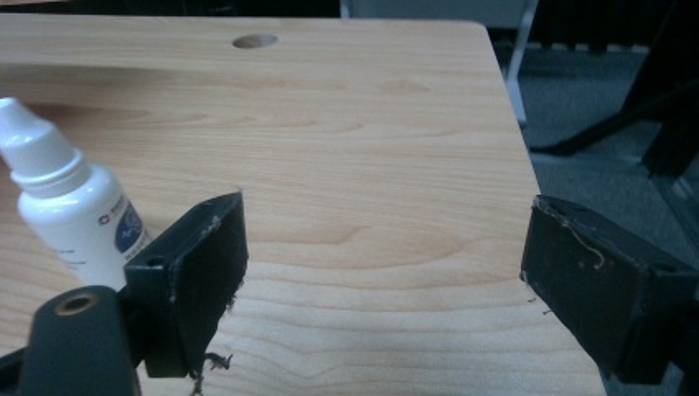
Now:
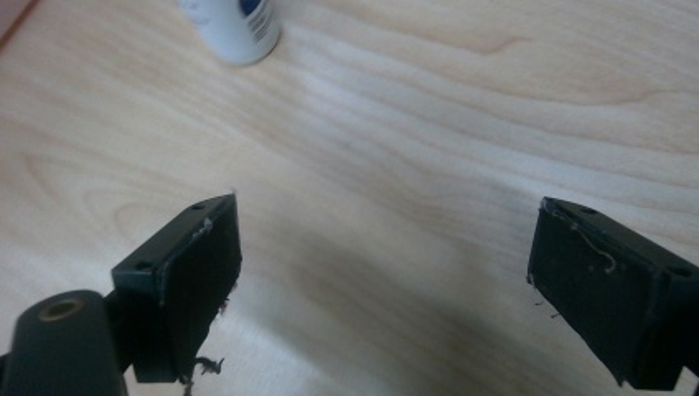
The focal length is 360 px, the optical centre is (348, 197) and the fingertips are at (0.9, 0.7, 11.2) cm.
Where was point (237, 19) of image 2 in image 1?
[115, 255]
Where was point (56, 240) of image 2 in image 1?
out of view
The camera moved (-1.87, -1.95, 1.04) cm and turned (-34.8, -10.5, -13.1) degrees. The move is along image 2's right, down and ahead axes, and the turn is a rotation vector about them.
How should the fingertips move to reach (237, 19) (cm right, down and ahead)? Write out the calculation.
Match in image 1: (115, 255)
Lens distortion: small
Without the rotation = (115, 255) rotated by (34.8, 10.5, 13.1) degrees = (196, -21)
Disparity in x = 196 - 237 = -41 px
Pixels from centre = 196 - 348 = -152 px
Depth = (focal length * move right - pixels from centre * move ahead) / disparity = (360 * (-1.87) - (-152) * 1.04) / (-41) = (-673.2 - (-158.08)) / (-41) = -515.12 / (-41) = 12.6 cm
Right of the camera = (x - centre x) * depth / focal length = (237 - 348) * 12.6 / 360 = -3.9 cm
Down from the camera = (y - centre y) * depth / focal length = (19 - 197) * 12.6 / 360 = -6.2 cm
Offset = (right, down, depth) - fingertips = (-3.9, -6.2, 12.6) - (0.9, 0.7, 11.2) = (-4.8, -6.9, 1.4) cm
If I closed now, would that point be between the fingertips? no
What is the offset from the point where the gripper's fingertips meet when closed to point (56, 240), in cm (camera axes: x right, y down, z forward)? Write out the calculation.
Match in image 1: out of view, so can't triangulate
Estimated depth: about 13.1 cm
Right of the camera: about -10.8 cm
Down from the camera: about 1.6 cm
Offset = (right, down, depth) - fingertips = (-10.8, 1.6, 13.1) - (0.9, 0.7, 11.2) = (-11.7, 0.9, 1.9) cm
If I closed now, would that point be between the fingertips? no
